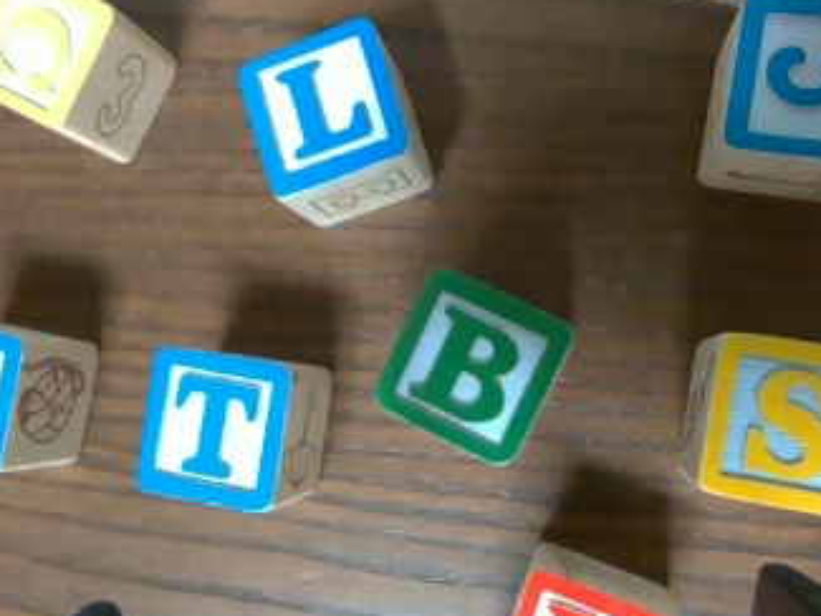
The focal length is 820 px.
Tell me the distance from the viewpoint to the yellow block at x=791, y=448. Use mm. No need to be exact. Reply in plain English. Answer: Maybe 146 mm.
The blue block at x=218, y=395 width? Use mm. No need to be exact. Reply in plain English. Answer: Close to 30 mm.
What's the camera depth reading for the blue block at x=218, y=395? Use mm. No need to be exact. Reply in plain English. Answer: Its depth is about 166 mm.
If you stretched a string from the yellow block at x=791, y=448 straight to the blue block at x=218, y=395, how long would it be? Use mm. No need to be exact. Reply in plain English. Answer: My estimate is 110 mm.
